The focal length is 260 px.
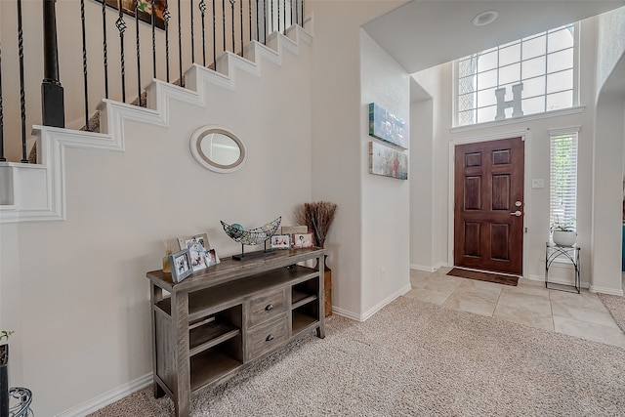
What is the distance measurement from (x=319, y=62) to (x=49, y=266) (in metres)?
2.61

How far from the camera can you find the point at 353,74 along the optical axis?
7.88ft

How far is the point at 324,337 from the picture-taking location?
2.16 meters

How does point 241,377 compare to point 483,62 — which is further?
point 483,62

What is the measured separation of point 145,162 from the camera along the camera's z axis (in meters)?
1.59

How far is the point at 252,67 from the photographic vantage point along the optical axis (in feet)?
7.02

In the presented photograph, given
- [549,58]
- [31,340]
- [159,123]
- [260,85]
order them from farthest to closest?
[549,58]
[260,85]
[159,123]
[31,340]

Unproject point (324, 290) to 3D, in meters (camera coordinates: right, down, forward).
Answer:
(0.11, 0.75, 2.39)

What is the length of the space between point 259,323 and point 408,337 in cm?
127

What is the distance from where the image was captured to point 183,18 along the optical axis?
2.95m

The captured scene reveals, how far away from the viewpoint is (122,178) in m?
1.50

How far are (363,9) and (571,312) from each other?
138 inches

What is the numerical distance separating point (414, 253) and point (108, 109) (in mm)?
4136

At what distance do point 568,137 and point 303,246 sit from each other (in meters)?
3.77

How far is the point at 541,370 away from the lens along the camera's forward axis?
1729 mm

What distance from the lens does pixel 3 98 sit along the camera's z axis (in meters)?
1.98

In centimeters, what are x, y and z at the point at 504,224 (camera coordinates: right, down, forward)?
(279, 23, 382)

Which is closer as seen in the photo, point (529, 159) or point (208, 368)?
point (208, 368)

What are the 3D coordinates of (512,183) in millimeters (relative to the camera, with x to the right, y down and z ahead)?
(2840, -361, 3734)

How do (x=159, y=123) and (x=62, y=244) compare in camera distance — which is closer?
(x=62, y=244)

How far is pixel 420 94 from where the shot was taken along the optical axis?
3.79m

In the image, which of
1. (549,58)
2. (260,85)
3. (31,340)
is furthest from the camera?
(549,58)

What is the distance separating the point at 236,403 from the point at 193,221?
3.73ft
